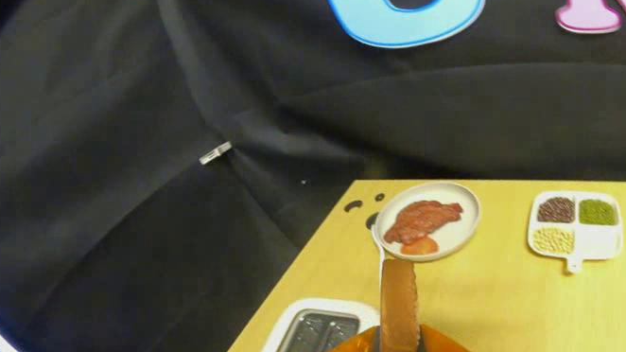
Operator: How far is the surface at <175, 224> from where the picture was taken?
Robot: The surface at <175, 224> sits about 78.5 centimetres away.
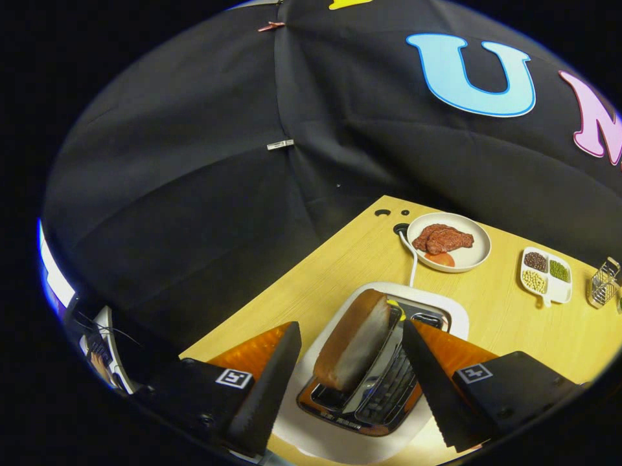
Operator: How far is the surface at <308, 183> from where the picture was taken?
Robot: The surface at <308, 183> sits about 80.2 centimetres away.
